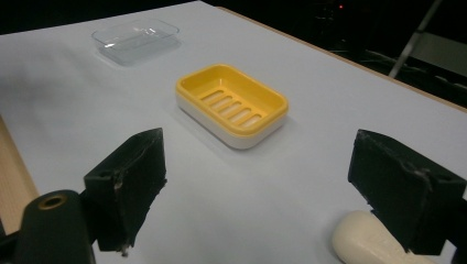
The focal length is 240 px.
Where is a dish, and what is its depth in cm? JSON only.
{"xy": [231, 105], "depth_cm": 32.1}
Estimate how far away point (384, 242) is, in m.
0.17
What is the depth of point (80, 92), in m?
0.33
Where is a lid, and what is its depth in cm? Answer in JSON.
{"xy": [137, 37], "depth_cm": 46.8}
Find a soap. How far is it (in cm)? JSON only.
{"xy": [366, 242], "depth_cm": 17.7}
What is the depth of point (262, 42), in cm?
50.0
